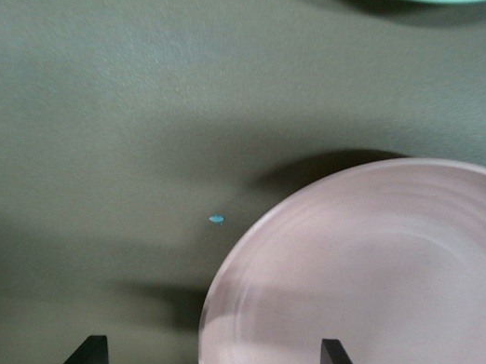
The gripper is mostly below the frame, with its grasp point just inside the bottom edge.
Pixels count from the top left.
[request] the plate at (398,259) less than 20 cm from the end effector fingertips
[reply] Yes.
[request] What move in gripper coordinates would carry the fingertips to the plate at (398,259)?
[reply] Right: 9.6 cm, then up: 4.0 cm, then forward: 3.0 cm.
